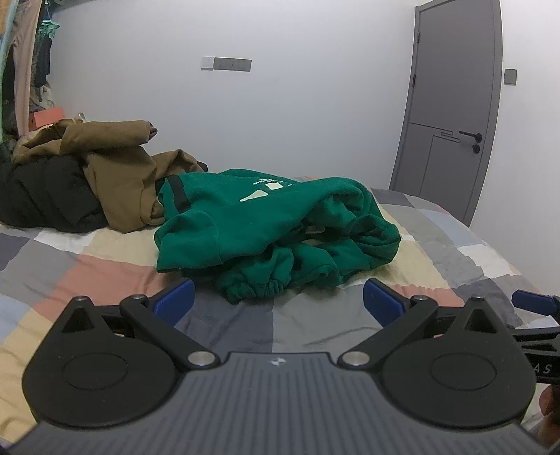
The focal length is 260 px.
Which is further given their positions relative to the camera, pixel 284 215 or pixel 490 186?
pixel 490 186

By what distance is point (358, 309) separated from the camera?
0.404 m

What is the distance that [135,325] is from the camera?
7.6 cm

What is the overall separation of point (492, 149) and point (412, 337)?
152.5cm

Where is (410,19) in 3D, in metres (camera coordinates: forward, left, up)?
(1.466, -1.075, 1.698)

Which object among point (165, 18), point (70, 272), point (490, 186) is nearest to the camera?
point (70, 272)

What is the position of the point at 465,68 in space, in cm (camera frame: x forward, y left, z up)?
(111.4, -115.7, 98.4)

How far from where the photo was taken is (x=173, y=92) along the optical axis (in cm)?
151.4

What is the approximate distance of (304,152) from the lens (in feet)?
6.049

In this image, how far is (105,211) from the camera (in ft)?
1.589

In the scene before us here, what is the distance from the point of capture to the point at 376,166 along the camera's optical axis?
6.475 ft

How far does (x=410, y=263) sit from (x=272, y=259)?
0.357m

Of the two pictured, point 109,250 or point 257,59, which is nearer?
point 109,250

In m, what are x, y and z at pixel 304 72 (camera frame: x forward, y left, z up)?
(1.599, -0.163, 1.051)

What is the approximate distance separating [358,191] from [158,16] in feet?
6.080

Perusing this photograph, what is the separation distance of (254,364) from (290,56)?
189.8cm

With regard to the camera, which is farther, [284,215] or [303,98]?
[303,98]

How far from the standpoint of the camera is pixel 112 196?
502 mm

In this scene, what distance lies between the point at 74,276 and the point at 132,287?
0.420 ft

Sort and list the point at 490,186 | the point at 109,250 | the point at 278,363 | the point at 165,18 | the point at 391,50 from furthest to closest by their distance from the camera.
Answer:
the point at 391,50
the point at 165,18
the point at 490,186
the point at 109,250
the point at 278,363

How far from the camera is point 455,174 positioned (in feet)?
4.307

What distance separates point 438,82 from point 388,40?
545 millimetres

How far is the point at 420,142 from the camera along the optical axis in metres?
1.640
